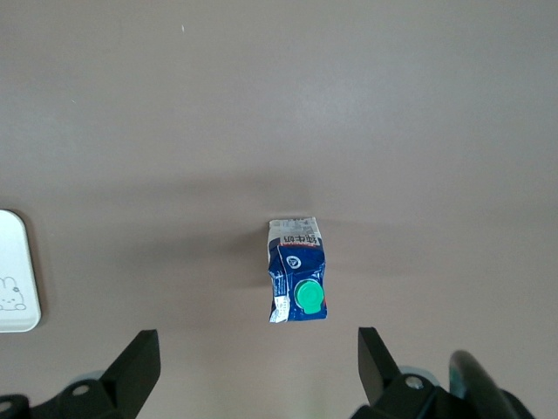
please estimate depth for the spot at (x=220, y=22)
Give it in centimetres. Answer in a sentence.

The depth of the spot at (x=220, y=22) is 49.5 cm.

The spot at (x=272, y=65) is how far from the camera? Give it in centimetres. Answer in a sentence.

In this image, the depth of the spot at (x=272, y=65) is roughly 50.7 cm.

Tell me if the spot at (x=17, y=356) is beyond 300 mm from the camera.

yes

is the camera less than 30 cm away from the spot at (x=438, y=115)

no

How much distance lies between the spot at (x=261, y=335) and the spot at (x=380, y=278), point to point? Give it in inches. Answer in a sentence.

Measured point to point, the spot at (x=261, y=335) and the spot at (x=380, y=278) are 9.3 in apart.

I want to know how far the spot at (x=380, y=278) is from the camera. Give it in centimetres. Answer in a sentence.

Looking through the camera, the spot at (x=380, y=278) is about 58.1 cm away.

